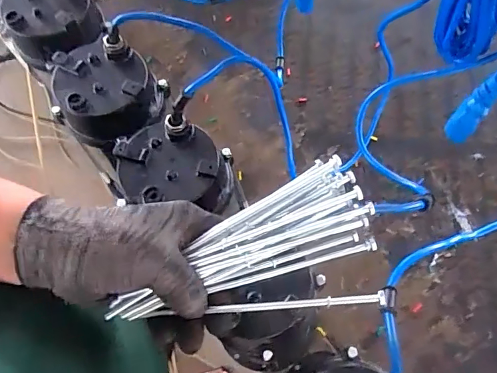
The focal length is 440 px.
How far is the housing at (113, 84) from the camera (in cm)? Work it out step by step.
Edges: (84, 45), (126, 136)
Real size: about 12.3 cm
Apparent size = sqrt((126 - 84)^2 + (136 - 45)^2) = 100 px
Distance = focal length * real size / apparent size = 440 * 12.3 / 100 = 54.1 cm
